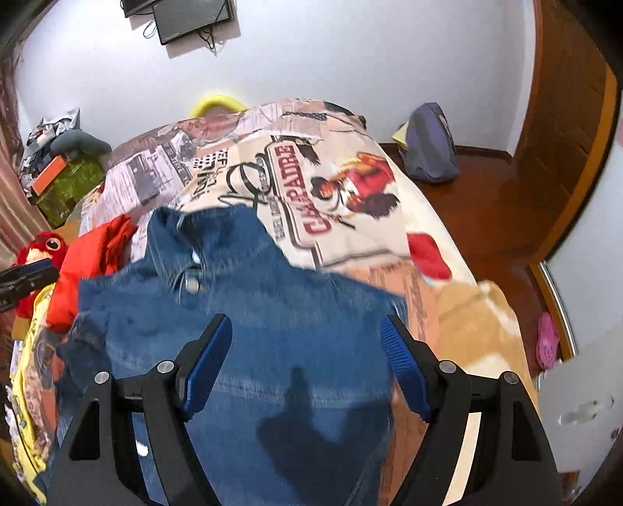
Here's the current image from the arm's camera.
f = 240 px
Prompt: Please tell me whether point (338, 293) or point (148, 157) is farther from the camera. Tell me briefly.
Response: Out of point (338, 293) and point (148, 157), the one further from the camera is point (148, 157).

Prompt: Compute the depth of point (399, 231) in camera coordinates. (Unit: metres) Tell me briefly.
Response: The range from the camera to point (399, 231) is 0.350 metres.

Prompt: I'm trying to tell which is farther from the camera, point (199, 269) or point (421, 100). Tell me briefly.
Response: Between point (199, 269) and point (421, 100), the more distant from the lens is point (421, 100).

Prompt: What's the depth of point (379, 204) in this frame (metres)? Tell me briefly.
Response: The camera is separated from point (379, 204) by 0.386 metres.

Prompt: what is distance of point (324, 215) to the camera
(Unit: metres) Tell me briefly.
Response: The depth of point (324, 215) is 0.353 metres.

